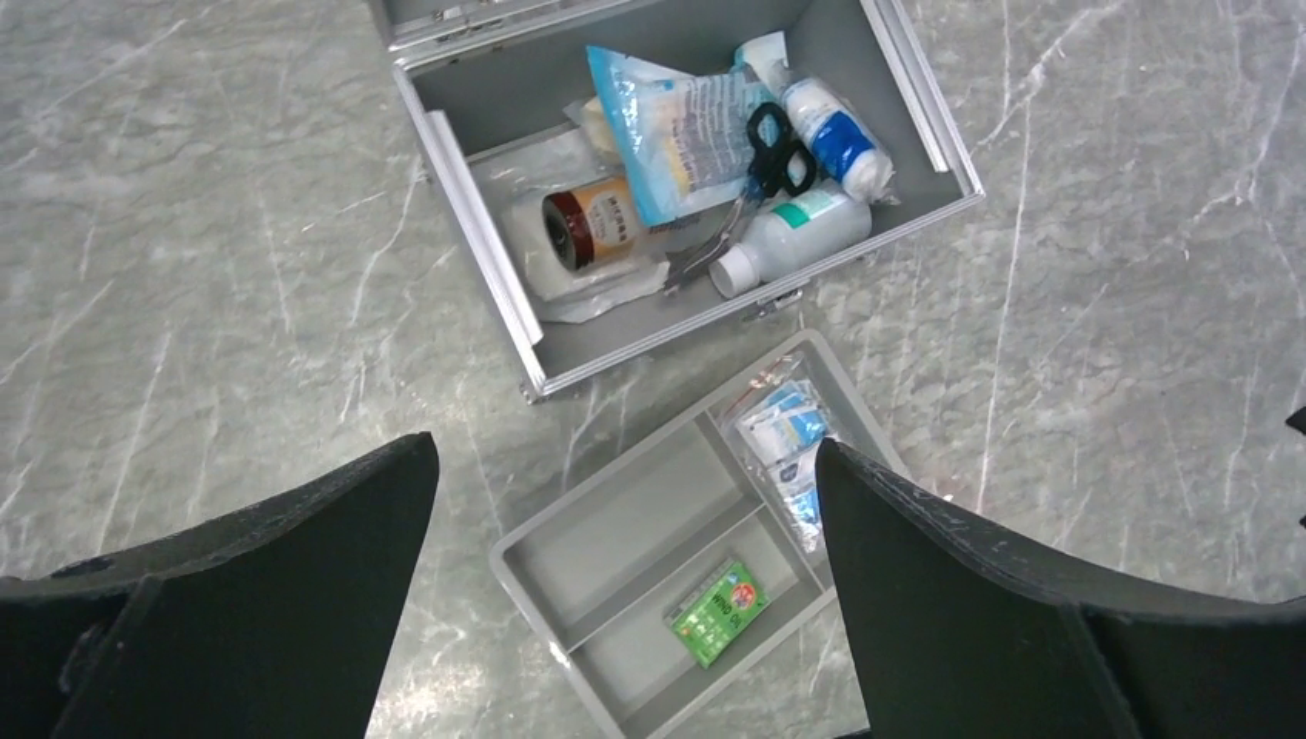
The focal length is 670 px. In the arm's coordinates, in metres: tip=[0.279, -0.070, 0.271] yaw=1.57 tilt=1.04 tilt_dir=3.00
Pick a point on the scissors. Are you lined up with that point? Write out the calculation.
Scissors: pixel (776, 153)
Where the gripper would land, going straight down: (544, 460)
Error right in the image ≈ 0.133 m
Error up in the image ≈ 0.189 m
Image right, in the arm's axes = (cos(yaw), sin(yaw)) = (cos(1.57), sin(1.57)) = (0.001, 1.000)
Image up, in the arm's axes = (-sin(yaw), cos(yaw)) = (-1.000, 0.001)
Move = error right × image right + error up × image up = 0.133 × (0.001, 1.000) + 0.189 × (-1.000, 0.001) = (-0.189, 0.133) m
Goal = tip + move = (0.279, -0.070) + (-0.189, 0.133) = (0.090, 0.063) m
Distance to move = √((-0.189)² + 0.133²) = 0.231 m
Lined up (within 0.02 m)? 0.231 ≥ 0.02, so no
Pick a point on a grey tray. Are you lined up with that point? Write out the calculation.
Grey tray: pixel (601, 562)
Where the gripper would land, going straight down: (544, 460)
Error right in the image ≈ 0.036 m
Error up in the image ≈ -0.061 m
Image right, in the arm's axes = (cos(yaw), sin(yaw)) = (cos(1.57), sin(1.57)) = (0.001, 1.000)
Image up, in the arm's axes = (-sin(yaw), cos(yaw)) = (-1.000, 0.001)
Move = error right × image right + error up × image up = 0.036 × (0.001, 1.000) + (-0.061) × (-1.000, 0.001) = (0.061, 0.036) m
Goal = tip + move = (0.279, -0.070) + (0.061, 0.036) = (0.340, -0.034) m
Distance to move = √(0.061² + 0.036²) = 0.071 m
Lined up (within 0.02 m)? 0.071 ≥ 0.02, so no
